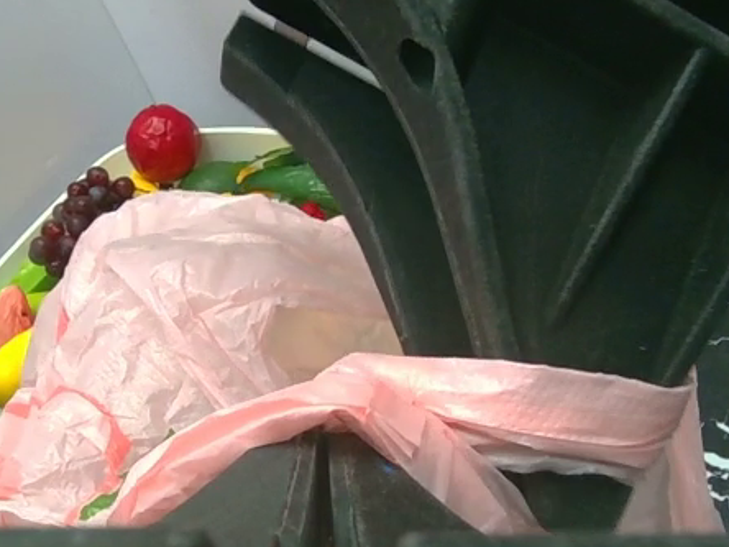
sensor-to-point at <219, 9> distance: 730 mm
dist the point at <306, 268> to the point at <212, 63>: 664 mm
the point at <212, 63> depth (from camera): 787 mm
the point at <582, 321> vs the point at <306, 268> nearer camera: The point at <582, 321>
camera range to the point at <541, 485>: 109 mm
